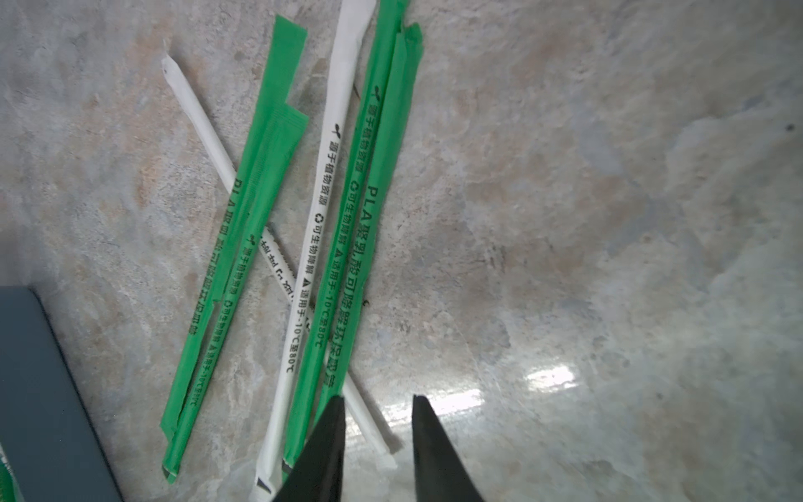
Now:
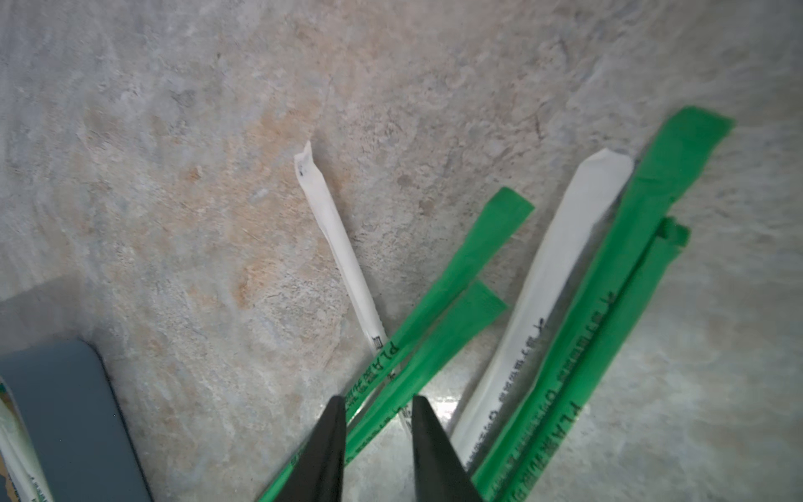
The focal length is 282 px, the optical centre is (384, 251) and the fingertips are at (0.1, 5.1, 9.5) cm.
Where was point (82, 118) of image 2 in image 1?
[7, 82]
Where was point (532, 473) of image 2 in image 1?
[354, 259]
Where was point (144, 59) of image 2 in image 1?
[48, 17]
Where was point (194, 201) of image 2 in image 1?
[96, 125]
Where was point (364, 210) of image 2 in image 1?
[216, 89]
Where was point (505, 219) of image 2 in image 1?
[290, 46]
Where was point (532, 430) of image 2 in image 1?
[347, 221]
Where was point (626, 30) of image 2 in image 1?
out of view
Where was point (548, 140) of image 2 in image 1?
out of view
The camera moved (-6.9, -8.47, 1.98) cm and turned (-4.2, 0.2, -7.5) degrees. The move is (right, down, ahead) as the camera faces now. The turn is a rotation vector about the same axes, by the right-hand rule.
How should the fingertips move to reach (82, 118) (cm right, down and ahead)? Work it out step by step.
Same point in image 1: (7, 82)
Lens distortion: small
With the camera's turn undone = (7, 82) rotated by (4.2, -0.2, 7.5) degrees = (11, 0)
Disparity in y = 0 − 118 = -118 px
Pixels from centre = 0 − 251 = -251 px
Depth = (focal length × move down − pixels from centre × move ahead) ÷ disparity = (282 × (-8.47) − (-251) × 1.98) ÷ (-118) = (-2388.54 − (-496.98)) ÷ (-118) = -1891.56 ÷ (-118) = 16.0 cm
Right of the camera ≈ -17.2 cm
Down from the camera ≈ -7.1 cm
From the fingertips = (right, down, depth) − fingertips = (-17.2, -7.1, 16.0) − (0.1, 5.1, 9.5) = (-17.3, -12.2, 6.5) cm
Between the fingers? no
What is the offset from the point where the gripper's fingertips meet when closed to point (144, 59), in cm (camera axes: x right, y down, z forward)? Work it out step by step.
Same point in image 1: (48, 17)
Lens distortion: small
With the camera's turn undone = (48, 17) rotated by (4.2, -0.2, 7.5) degrees = (58, -68)
Disparity in y = -68 − 59 = -127 px
Pixels from centre = -68 − 251 = -319 px
Depth = (focal length × move down − pixels from centre × move ahead) ÷ disparity = (282 × (-8.47) − (-319) × 1.98) ÷ (-127) = (-2388.54 − (-631.62)) ÷ (-127) = -1756.92 ÷ (-127) = 13.8 cm
Right of the camera ≈ -11.7 cm
Down from the camera ≈ -8.8 cm
From the fingertips = (right, down, depth) − fingertips = (-11.7, -8.8, 13.8) − (0.1, 5.1, 9.5) = (-11.8, -13.9, 4.3) cm
Between the fingers? no
